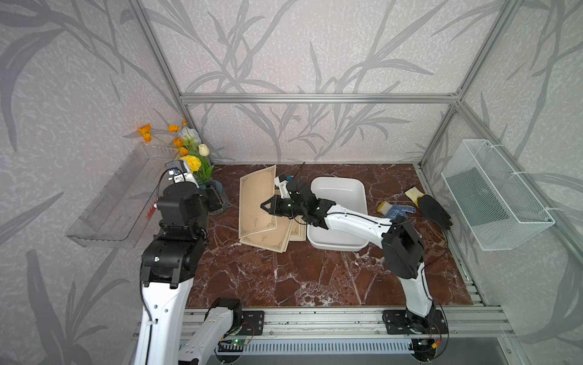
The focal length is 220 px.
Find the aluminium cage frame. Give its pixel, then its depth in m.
(455, 100), 0.957 m
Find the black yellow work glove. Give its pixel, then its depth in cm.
(437, 217), 100.6 cm
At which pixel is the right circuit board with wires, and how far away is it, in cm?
(424, 350), 72.6 cm
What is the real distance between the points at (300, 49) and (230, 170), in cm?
69.4
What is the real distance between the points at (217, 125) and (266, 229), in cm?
61.5
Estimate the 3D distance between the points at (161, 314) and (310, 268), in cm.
58.4
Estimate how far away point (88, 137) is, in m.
0.584
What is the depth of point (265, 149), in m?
1.207
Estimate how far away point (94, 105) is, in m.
0.602
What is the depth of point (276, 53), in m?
0.845
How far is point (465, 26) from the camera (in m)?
0.779
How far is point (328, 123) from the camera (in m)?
1.091
